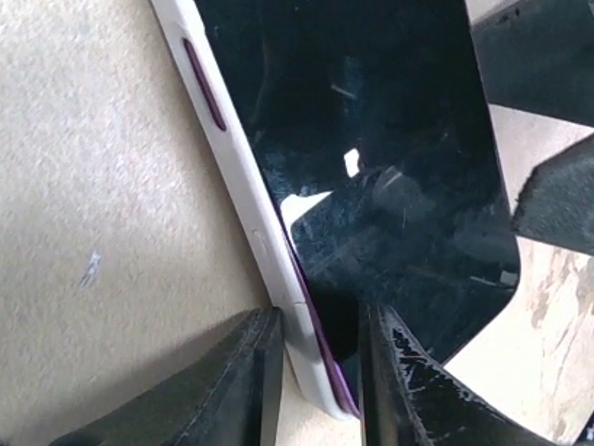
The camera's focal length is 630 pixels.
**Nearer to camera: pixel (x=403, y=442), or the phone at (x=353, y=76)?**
pixel (x=403, y=442)

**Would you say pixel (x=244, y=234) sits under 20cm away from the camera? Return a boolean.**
true

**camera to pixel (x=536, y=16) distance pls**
approx. 16.4cm

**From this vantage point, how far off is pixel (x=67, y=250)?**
approx. 11.9cm

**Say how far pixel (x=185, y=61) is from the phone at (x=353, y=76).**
approx. 3.5cm

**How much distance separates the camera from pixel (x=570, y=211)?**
approx. 10.4cm

